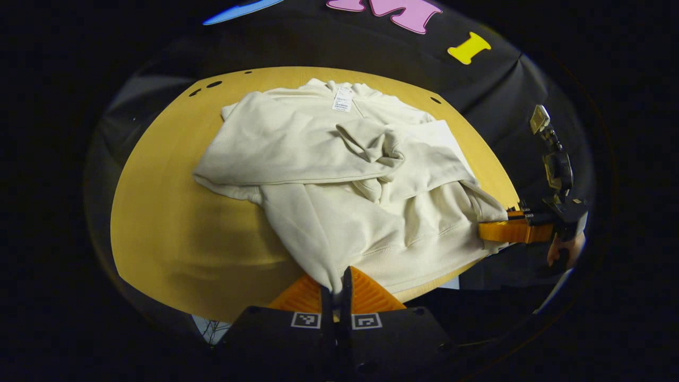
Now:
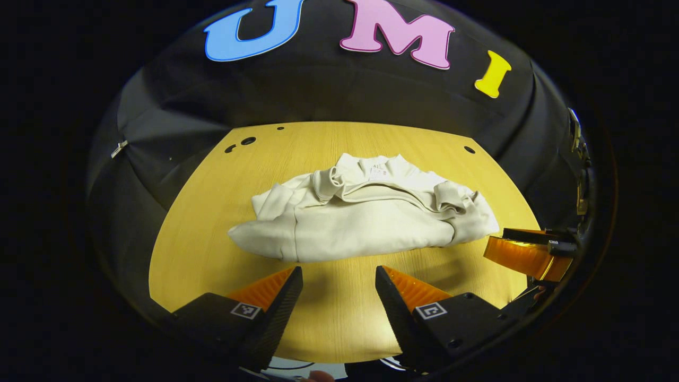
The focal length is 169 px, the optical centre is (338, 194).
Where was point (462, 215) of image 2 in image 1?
moved
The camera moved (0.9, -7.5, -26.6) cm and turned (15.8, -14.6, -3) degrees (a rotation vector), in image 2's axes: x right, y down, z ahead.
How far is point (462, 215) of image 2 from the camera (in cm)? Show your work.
Match in image 1: it moved, so can't triangulate
Estimated depth ≈ 24.7 cm
